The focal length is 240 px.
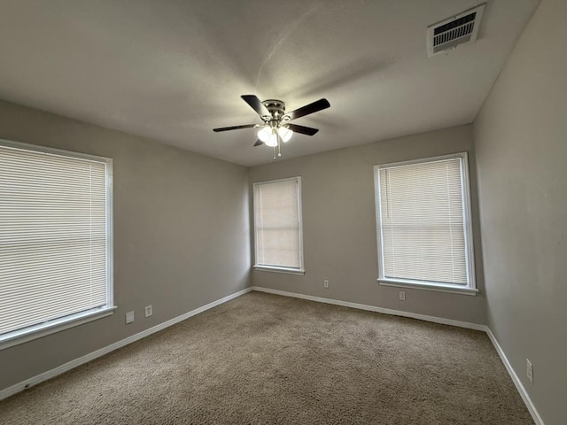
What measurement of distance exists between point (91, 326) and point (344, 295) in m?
3.30

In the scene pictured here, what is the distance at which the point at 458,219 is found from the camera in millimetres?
3080

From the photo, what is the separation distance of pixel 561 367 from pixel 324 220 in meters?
2.95

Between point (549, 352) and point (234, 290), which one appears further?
point (234, 290)

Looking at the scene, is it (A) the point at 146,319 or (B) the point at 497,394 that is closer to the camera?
(B) the point at 497,394

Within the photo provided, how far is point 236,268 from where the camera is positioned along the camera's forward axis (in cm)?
449

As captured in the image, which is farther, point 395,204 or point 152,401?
point 395,204

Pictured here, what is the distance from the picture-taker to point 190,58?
166 cm

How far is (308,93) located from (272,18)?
84 cm

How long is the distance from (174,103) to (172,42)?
84cm

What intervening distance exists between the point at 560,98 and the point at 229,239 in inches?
162

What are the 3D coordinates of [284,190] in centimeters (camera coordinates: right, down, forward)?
(3, -41, 452)

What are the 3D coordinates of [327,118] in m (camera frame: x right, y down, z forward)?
(0.50, -1.07, 2.71)

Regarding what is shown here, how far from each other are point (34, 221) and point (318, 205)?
11.4 feet

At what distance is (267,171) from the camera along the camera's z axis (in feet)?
15.4

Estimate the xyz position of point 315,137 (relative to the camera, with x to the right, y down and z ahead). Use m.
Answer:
(0.45, -1.04, 3.34)

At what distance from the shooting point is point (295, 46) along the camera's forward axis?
157 cm

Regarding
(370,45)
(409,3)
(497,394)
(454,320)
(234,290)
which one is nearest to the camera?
(409,3)

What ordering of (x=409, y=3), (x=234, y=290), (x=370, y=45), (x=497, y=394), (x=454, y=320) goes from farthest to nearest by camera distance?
(x=234, y=290) → (x=454, y=320) → (x=497, y=394) → (x=370, y=45) → (x=409, y=3)

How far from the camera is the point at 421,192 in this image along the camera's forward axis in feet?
10.9

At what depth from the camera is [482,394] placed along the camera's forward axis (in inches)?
75.1

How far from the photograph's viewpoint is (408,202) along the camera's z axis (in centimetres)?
340

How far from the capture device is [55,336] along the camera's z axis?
7.56 feet
